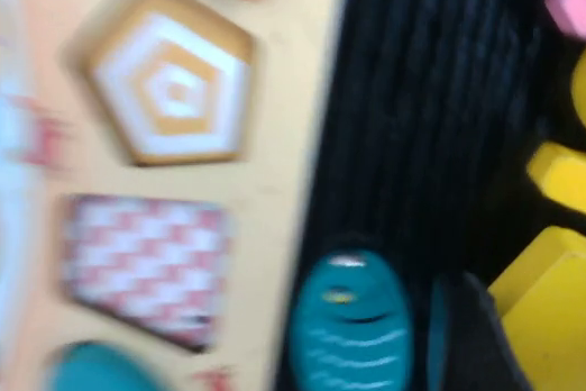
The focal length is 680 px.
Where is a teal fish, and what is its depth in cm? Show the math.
Location: (351, 326)
Edge pixels: (291, 333), (412, 333)
Apparent span = 412 - 291 = 121 px
Physical span ≈ 2.3 cm
Depth = focal length × physical span / apparent span = 680 × 2.3 / 121 = 12.9 cm
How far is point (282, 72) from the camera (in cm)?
11.4
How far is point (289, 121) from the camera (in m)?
0.117
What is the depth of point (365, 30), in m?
0.117
